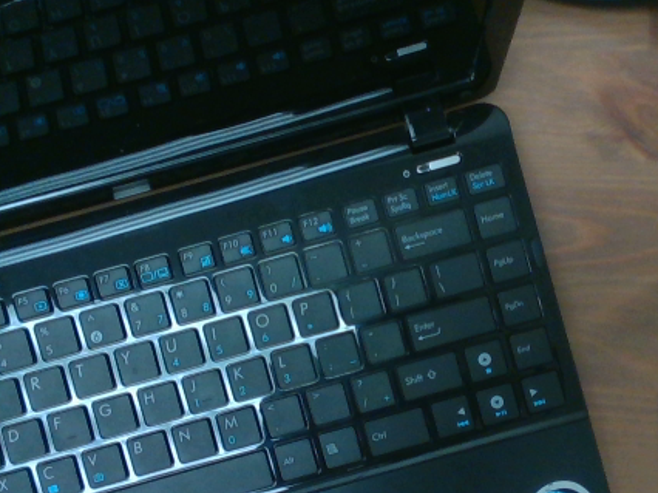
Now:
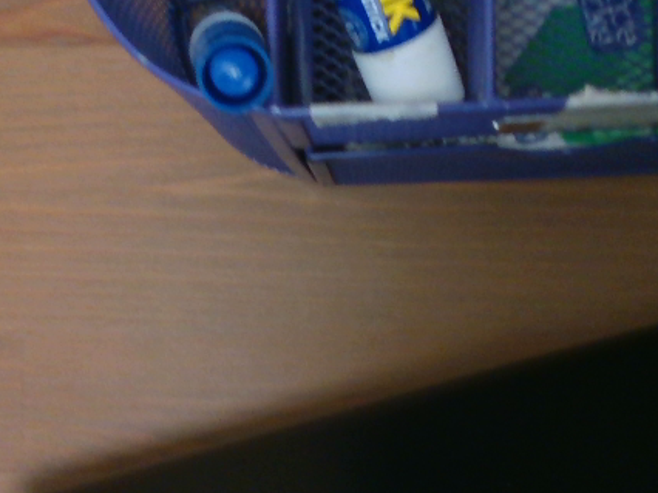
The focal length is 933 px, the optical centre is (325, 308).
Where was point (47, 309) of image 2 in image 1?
out of view
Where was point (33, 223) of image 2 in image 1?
out of view
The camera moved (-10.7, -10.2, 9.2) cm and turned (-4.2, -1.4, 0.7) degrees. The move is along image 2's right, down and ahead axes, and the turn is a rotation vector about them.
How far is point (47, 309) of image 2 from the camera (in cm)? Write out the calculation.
Match in image 1: out of view, so can't triangulate
Depth ≈ 26.9 cm
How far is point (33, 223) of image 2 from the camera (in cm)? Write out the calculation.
Match in image 1: out of view, so can't triangulate
Depth ≈ 26.9 cm
